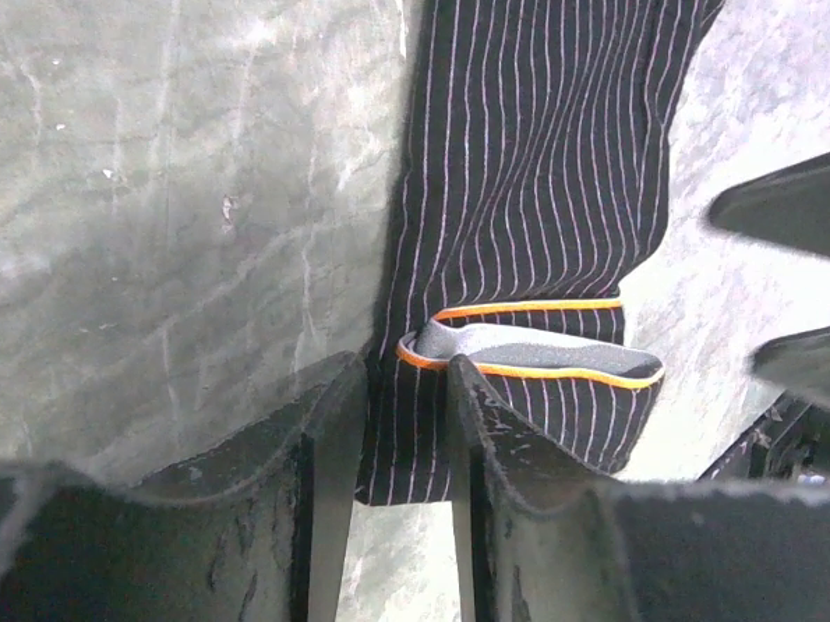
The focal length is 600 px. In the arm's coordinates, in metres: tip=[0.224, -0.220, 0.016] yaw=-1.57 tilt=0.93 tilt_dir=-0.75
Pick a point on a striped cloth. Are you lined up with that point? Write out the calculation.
Striped cloth: at (562, 32)
Going straight down, the gripper lands at: (394, 359)
Offset right in the picture ≈ 0.053 m
Offset up in the picture ≈ 0.081 m
Picture right, in the arm's axes = (cos(yaw), sin(yaw)) = (cos(-1.57), sin(-1.57)) = (0.001, -1.000)
Picture up, in the arm's axes = (-sin(yaw), cos(yaw)) = (1.000, 0.001)
Move = offset right × picture right + offset up × picture up = 0.053 × (0.001, -1.000) + 0.081 × (1.000, 0.001) = (0.081, -0.053) m
Target = tip + move = (0.224, -0.220) + (0.081, -0.053) = (0.305, -0.273) m
Distance to move = √(0.081² + (-0.053)²) = 0.097 m
Lined up (within 0.02 m)? 0.097 ≥ 0.02, so no
